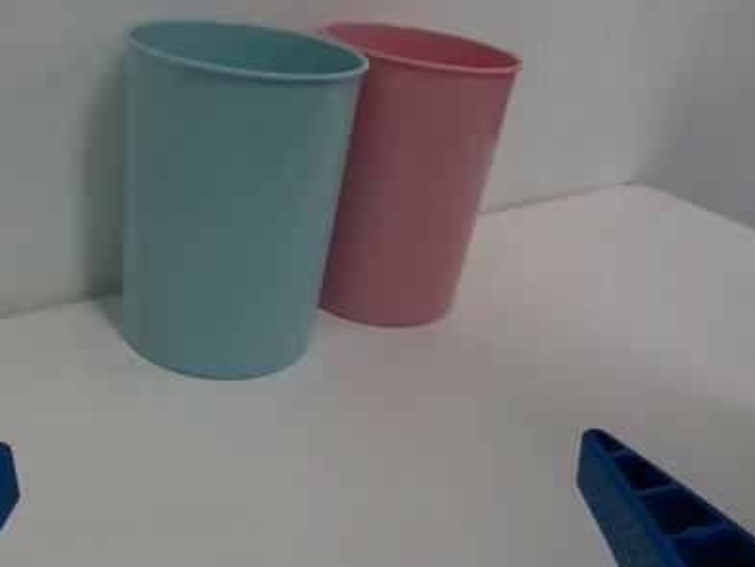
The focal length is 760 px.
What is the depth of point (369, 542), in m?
0.421
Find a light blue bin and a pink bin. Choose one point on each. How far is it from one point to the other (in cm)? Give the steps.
Light blue bin: at (233, 204), depth ≈ 48.2 cm
Pink bin: at (417, 177), depth ≈ 57.9 cm
Offset in the image plane ≈ 13.5 cm
Depth offset = 57.9 - 48.2 = 9.7 cm
Distance = sqrt(offset in the image plane^2 + depth offset^2) = sqrt(13.5^2 + 9.7^2) = 16.6 cm
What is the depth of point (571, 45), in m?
0.861
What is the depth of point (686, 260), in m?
0.856
